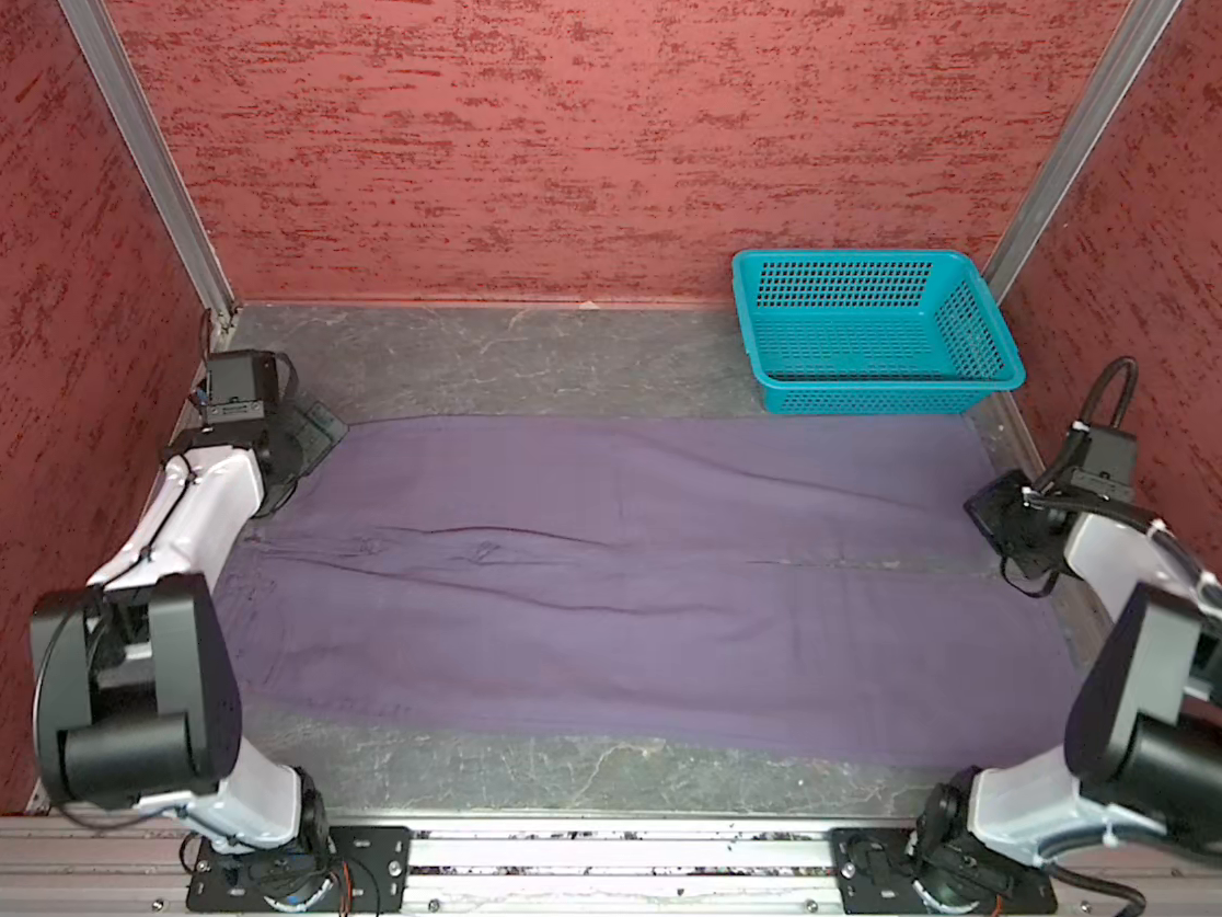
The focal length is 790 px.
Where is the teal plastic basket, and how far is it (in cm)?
(833, 331), 121.3 cm
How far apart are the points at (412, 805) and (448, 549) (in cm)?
27.6
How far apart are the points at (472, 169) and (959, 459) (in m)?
0.77
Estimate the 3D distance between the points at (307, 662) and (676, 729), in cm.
41.0
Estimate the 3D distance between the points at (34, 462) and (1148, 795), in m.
0.99
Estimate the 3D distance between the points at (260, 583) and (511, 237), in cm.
58.1
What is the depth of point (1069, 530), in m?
0.66
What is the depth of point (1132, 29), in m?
0.91
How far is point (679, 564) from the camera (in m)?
0.96
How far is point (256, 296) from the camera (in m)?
1.27
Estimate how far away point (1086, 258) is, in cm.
103.7
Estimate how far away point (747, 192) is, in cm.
110.3
